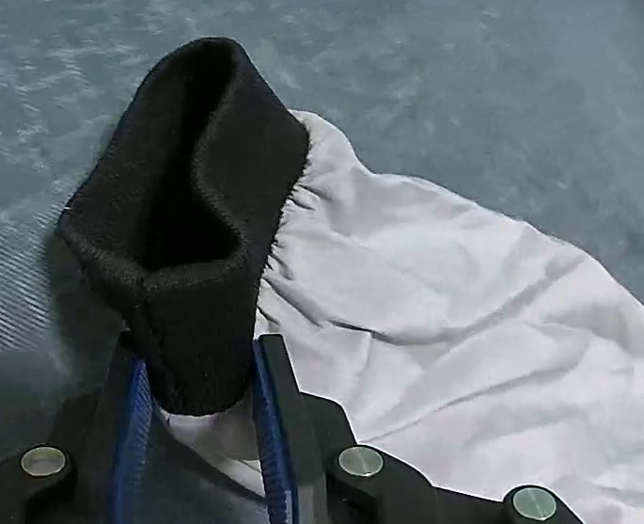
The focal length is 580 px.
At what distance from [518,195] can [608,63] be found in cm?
30.2

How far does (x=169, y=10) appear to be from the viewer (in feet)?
0.659

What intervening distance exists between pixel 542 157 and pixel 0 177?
0.303 meters

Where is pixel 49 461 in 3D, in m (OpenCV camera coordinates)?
(-0.037, 0.030, 0.073)

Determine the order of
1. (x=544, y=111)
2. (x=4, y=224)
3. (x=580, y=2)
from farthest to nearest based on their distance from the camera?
(x=580, y=2), (x=544, y=111), (x=4, y=224)

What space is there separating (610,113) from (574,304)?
29.8cm

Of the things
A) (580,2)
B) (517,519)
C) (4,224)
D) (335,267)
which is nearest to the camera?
(517,519)

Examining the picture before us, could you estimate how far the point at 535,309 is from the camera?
220 millimetres

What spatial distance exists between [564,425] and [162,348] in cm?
18.9

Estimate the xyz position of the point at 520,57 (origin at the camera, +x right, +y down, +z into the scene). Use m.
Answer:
(0.145, -0.136, 0.372)

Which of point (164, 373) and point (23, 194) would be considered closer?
point (164, 373)

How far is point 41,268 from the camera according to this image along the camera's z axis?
150 millimetres

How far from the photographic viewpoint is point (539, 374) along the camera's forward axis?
8.56 inches

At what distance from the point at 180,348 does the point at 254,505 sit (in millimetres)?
93

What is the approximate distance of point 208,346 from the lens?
0.105 metres

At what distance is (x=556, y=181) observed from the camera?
13.32 inches

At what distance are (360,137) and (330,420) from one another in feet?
0.546

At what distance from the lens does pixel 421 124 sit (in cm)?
27.2

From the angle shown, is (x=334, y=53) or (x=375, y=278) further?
(x=334, y=53)

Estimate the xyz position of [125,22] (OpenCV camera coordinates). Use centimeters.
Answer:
(-7.0, -8.7, 18.8)

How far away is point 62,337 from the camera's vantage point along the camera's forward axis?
0.147 m

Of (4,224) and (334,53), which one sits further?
(334,53)

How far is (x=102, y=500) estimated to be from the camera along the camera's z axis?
0.071 m
